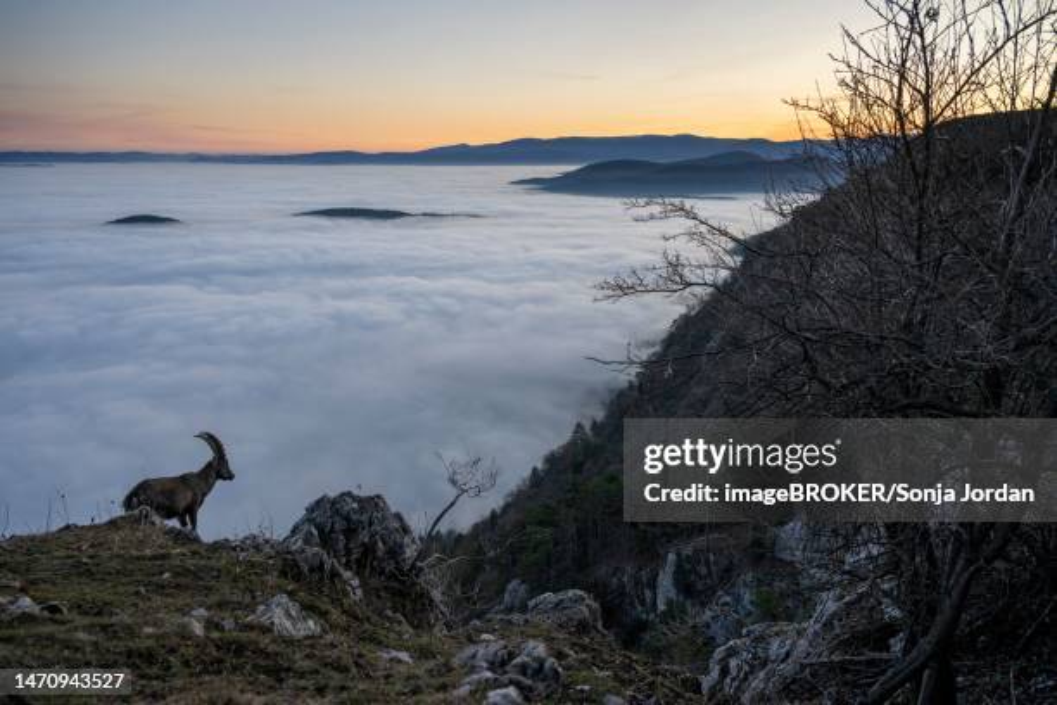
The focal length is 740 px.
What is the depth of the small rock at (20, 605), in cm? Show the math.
Edge pixels: (3, 607), (40, 607)
Real span ≈ 34.2 cm
Span in pixels = 40 − 3 = 37 px
Distance from the camera = focal length × real span ÷ span in pixels = 740 × 34.2 ÷ 37 = 684.0 cm
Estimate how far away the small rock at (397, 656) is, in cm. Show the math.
Edge pixels: (379, 653), (413, 658)
Real span ≈ 35.0 cm
Span in pixels = √((413 − 379)² + (658 − 653)²) = 34 px
Distance from the camera = focal length × real span ÷ span in pixels = 740 × 35.0 ÷ 34 = 761.8 cm
